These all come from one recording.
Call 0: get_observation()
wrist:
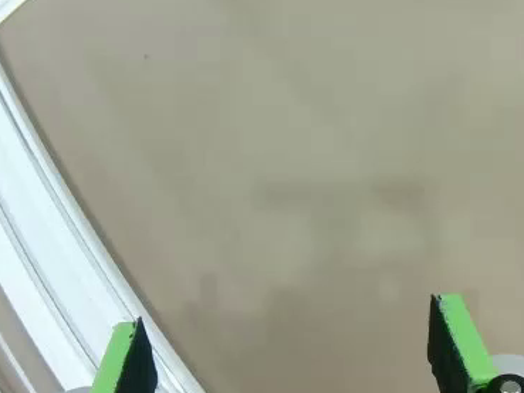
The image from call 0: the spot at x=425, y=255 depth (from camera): 9.2 inches.
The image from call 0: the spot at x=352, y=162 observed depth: 9.6 inches.
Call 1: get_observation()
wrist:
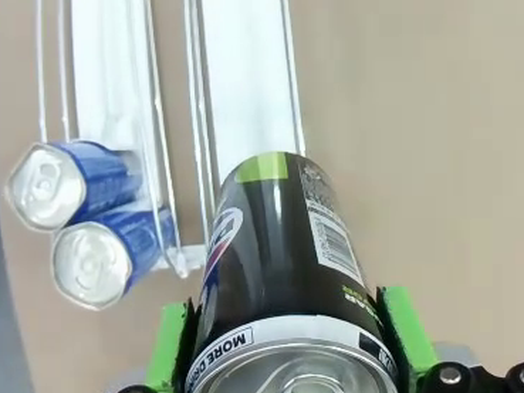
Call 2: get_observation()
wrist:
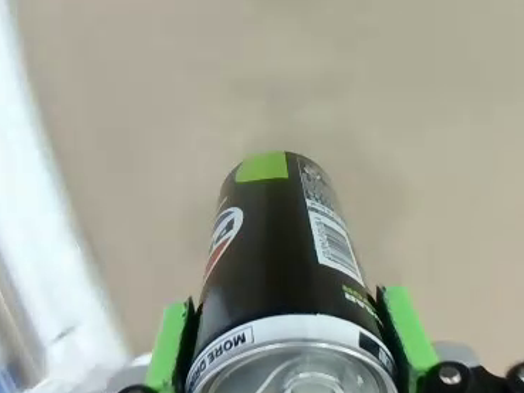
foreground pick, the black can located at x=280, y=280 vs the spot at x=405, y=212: The black can located at x=280, y=280.
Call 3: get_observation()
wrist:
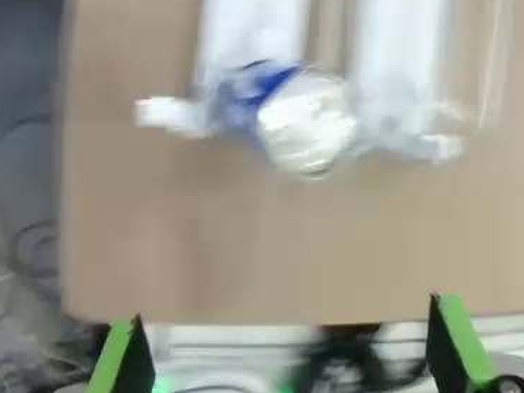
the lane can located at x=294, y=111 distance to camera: 8.7 inches.
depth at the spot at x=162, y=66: 13.2 inches.
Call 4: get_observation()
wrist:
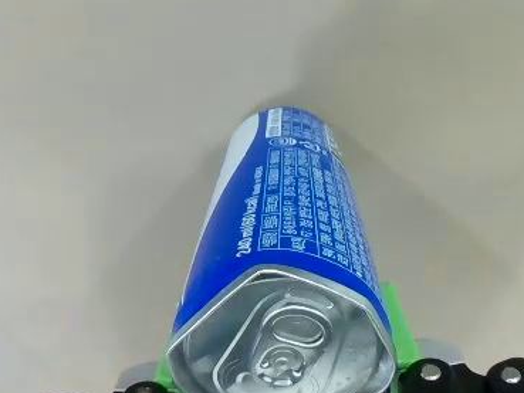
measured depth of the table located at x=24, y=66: 9.3 inches.
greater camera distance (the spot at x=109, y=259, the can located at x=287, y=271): The spot at x=109, y=259.
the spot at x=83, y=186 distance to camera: 10.1 inches.
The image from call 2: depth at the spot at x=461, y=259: 15.1 inches.
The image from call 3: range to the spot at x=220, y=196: 14.6 inches.
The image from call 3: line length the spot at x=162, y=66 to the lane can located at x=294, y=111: 5.9 inches.
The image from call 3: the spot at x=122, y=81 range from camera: 13.0 inches.
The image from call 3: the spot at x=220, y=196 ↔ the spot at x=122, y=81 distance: 4.2 inches.
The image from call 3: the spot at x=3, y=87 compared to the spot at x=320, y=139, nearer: The spot at x=320, y=139.
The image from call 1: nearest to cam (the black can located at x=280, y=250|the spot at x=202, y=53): The black can located at x=280, y=250.
